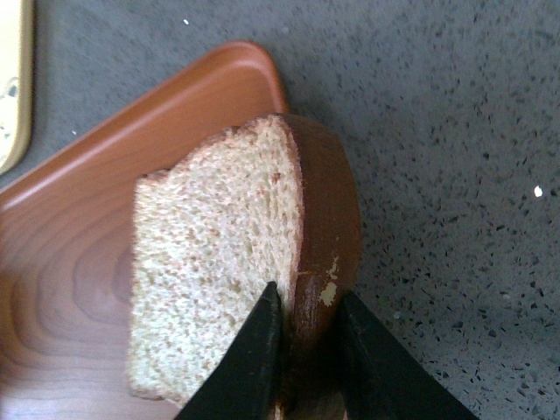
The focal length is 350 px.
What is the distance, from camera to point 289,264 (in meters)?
0.09

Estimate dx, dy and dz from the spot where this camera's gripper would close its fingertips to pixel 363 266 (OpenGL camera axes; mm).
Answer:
(27, 0, -47)

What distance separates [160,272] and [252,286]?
0.196 ft

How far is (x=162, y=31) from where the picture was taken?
23.7 centimetres

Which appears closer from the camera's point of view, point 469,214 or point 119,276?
point 469,214

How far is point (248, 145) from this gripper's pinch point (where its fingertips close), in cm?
5.1

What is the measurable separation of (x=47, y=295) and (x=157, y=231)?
0.486 ft

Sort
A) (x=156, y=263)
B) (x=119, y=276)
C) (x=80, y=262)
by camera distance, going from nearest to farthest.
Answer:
(x=156, y=263) < (x=119, y=276) < (x=80, y=262)

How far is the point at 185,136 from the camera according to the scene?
0.20 m

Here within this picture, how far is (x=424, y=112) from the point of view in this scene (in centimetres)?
14.5

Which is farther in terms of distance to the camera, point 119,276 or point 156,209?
point 119,276

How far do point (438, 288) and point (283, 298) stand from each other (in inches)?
3.02

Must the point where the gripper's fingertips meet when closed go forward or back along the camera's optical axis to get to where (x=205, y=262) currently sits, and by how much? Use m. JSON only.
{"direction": "forward", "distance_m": 0.034}

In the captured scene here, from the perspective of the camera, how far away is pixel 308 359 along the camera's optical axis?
0.08 meters

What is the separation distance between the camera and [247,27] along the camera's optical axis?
19.9cm

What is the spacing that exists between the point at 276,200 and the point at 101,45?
10.11 inches

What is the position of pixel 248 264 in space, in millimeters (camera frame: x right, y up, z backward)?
(-11, -17, -116)

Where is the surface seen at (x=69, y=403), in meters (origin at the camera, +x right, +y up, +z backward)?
(-0.133, -0.119, -0.217)

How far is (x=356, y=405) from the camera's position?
7.9 centimetres

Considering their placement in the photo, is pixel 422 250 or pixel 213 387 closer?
pixel 213 387

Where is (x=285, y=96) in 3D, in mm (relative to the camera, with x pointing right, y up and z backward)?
(3, 57, -169)

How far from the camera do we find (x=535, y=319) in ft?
0.39

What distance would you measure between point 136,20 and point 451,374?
292 millimetres

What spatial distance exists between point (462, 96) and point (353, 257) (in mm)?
93

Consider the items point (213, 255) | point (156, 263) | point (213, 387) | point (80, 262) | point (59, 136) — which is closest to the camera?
point (213, 387)

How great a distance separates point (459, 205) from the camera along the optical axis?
13.4 cm

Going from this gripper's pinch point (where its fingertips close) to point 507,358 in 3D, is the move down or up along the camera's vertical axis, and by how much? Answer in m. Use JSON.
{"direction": "down", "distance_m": 0.028}
